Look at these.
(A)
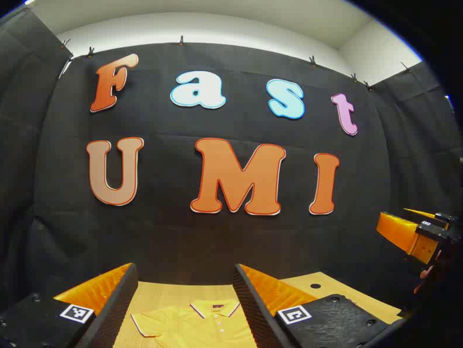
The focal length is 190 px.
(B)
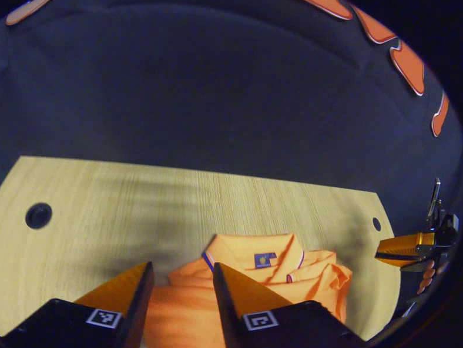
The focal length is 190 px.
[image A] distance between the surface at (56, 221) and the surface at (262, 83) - 91 cm
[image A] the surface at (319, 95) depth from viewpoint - 69 cm
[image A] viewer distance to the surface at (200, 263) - 51 cm
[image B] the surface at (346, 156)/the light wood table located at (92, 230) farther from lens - the surface at (346, 156)
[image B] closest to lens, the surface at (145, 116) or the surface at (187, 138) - the surface at (145, 116)
